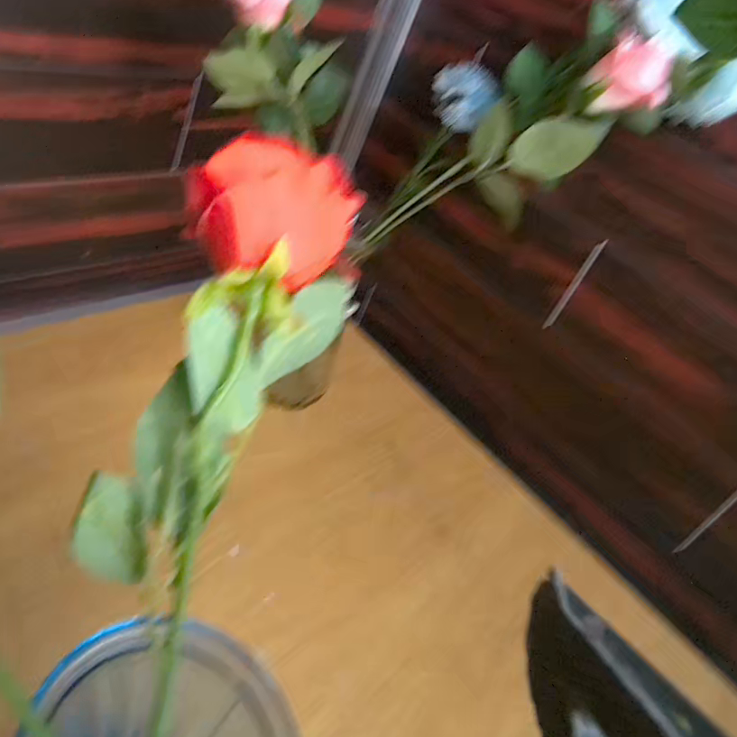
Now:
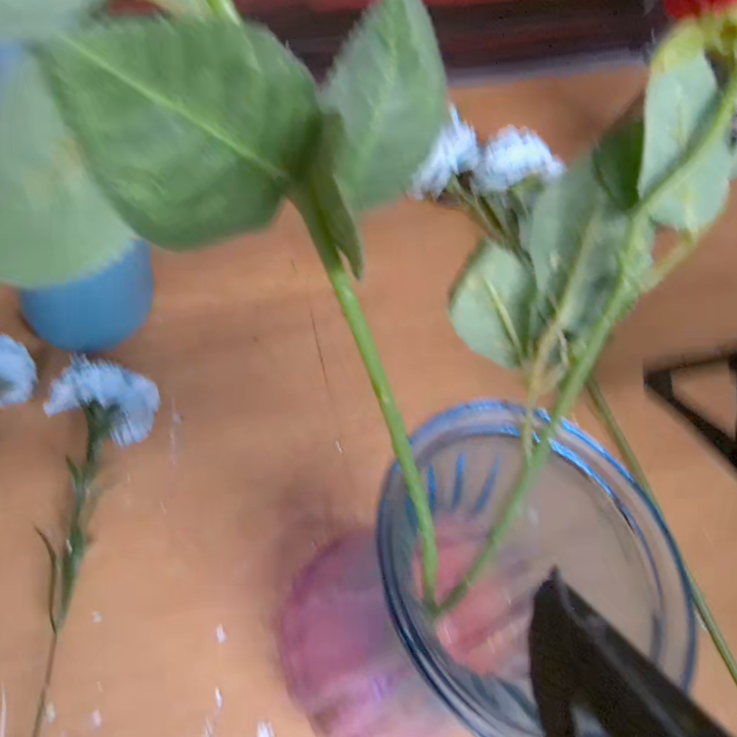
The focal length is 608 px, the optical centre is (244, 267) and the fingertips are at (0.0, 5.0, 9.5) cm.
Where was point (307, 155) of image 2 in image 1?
out of view
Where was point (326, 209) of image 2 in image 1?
out of view
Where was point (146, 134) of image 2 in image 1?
out of view
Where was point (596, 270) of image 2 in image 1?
[185, 477]
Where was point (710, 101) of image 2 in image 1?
[234, 334]
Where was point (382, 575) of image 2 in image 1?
out of view
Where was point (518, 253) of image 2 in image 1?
[128, 475]
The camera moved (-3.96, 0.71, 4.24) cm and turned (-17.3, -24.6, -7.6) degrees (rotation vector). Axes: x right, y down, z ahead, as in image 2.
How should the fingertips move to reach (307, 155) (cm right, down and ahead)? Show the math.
In image 1: out of view, so can't triangulate
Depth ≈ 12.1 cm
Right of the camera = (x − centre x) × depth / focal length = (307 − 244) × 12.1 / 608 = 1.3 cm
Down from the camera = (y − centre y) × depth / focal length = (155 − 267) × 12.1 / 608 = -2.2 cm
Offset = (right, down, depth) − fingertips = (1.3, -2.2, 12.1) − (0.0, 5.0, 9.5) = (1.3, -7.2, 2.6) cm
Is that point where the fingertips would close? no
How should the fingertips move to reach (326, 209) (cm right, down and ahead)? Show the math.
In image 1: out of view, so can't triangulate
Depth ≈ 12.5 cm
Right of the camera = (x − centre x) × depth / focal length = (326 − 244) × 12.5 / 608 = 1.7 cm
Down from the camera = (y − centre y) × depth / focal length = (209 − 267) × 12.5 / 608 = -1.2 cm
Offset = (right, down, depth) − fingertips = (1.7, -1.2, 12.5) − (0.0, 5.0, 9.5) = (1.7, -6.2, 3.0) cm
Is that point where the fingertips would close? no
